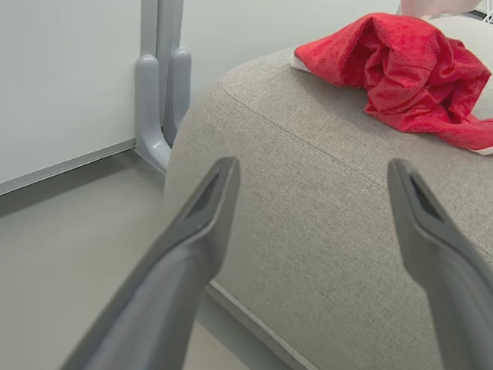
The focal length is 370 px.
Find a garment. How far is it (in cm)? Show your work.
Position in the image: (388, 56)
Edge pixels: (392, 127), (444, 36)
Apparent size = √((444 - 392)² + (127 - 36)²) = 105 px
Physical size ≈ 8.9 cm
Depth = focal length · physical size / apparent size = 370 · 8.9 / 105 = 31.4 cm
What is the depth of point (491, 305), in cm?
6.3
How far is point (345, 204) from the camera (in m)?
0.311
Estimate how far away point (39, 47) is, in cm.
46.1
